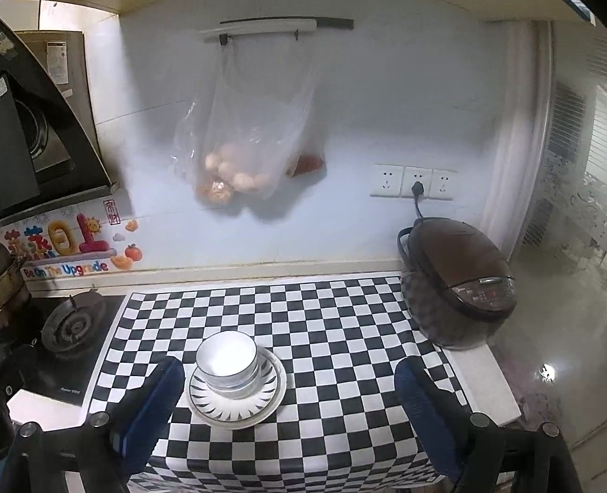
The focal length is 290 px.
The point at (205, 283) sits 84.0 centimetres from the camera.
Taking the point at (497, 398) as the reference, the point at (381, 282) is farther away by 36.7 centimetres.
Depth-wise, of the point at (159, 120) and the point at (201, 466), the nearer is the point at (201, 466).
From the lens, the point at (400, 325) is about 69.3 centimetres away.
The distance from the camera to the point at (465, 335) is 53.8 centimetres.
